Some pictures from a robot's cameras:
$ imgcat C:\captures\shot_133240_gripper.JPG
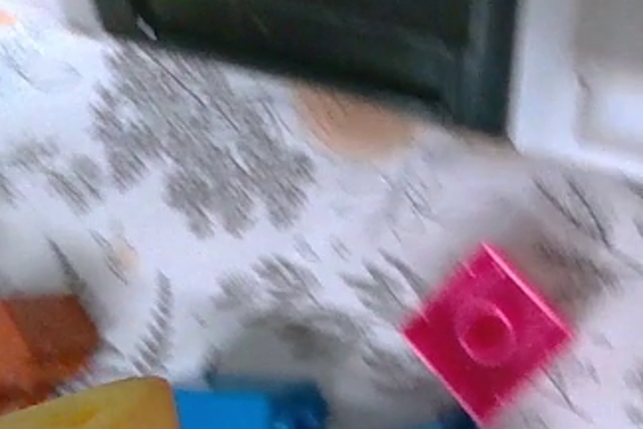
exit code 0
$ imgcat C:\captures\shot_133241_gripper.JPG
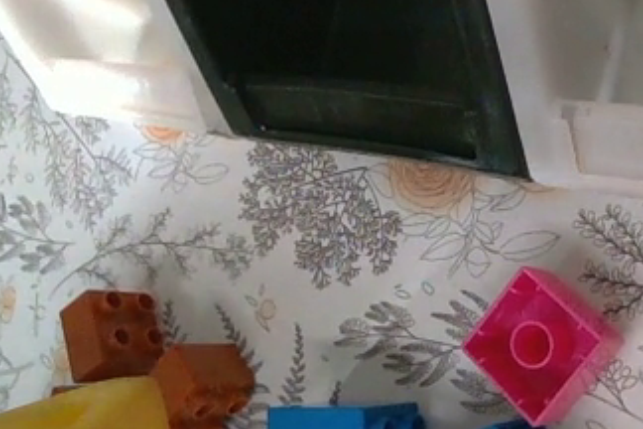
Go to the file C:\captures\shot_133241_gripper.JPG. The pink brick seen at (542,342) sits 21.7 centimetres from the camera.
